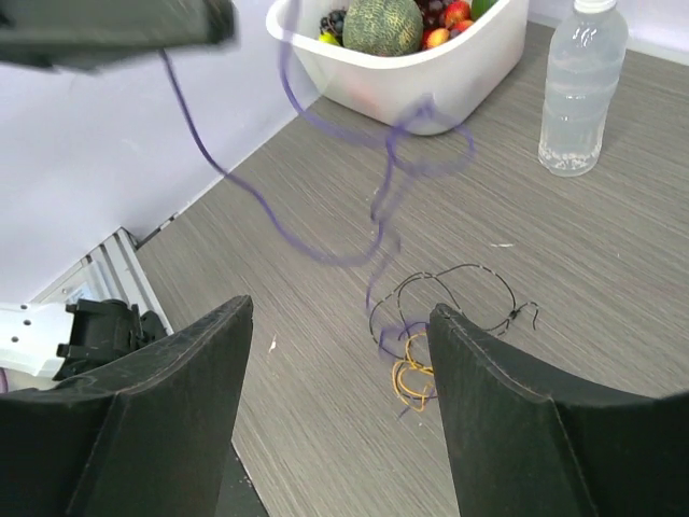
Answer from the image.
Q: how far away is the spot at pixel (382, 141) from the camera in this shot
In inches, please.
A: 24 inches
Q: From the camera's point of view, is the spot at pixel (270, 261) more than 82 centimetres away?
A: No
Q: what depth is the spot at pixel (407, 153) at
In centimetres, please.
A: 59 centimetres
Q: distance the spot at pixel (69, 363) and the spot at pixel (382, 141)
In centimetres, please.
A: 47 centimetres
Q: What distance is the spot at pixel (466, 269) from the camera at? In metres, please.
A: 0.47 metres
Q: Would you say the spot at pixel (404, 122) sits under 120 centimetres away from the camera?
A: Yes
